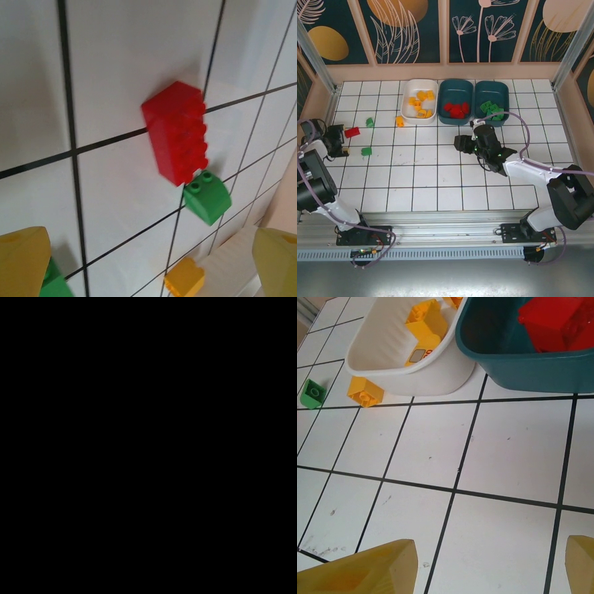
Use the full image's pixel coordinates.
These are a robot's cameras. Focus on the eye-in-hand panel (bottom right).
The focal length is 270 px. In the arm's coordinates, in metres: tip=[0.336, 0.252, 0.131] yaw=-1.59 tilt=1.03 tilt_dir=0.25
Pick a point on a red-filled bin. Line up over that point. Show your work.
Red-filled bin: at (558, 358)
Going straight down, the gripper lands at: (559, 575)
Error right in the image ≈ 0.034 m
Error up in the image ≈ 0.130 m
Image right, in the arm's axes = (cos(yaw), sin(yaw)) = (cos(-1.59), sin(-1.59)) = (-0.019, -1.000)
Image up, in the arm's axes = (-sin(yaw), cos(yaw)) = (1.000, -0.019)
Move = error right · image right + error up · image up = 0.034 · (-0.019, -1.000) + 0.130 · (1.000, -0.019) = (0.129, -0.036) m
Target = tip + move = (0.336, 0.252) + (0.129, -0.036) = (0.465, 0.216) m
Distance to move = √(0.129² + (-0.036)²) = 0.134 m
Already lined up (within 0.02 m)? 0.134 ≥ 0.02, so no
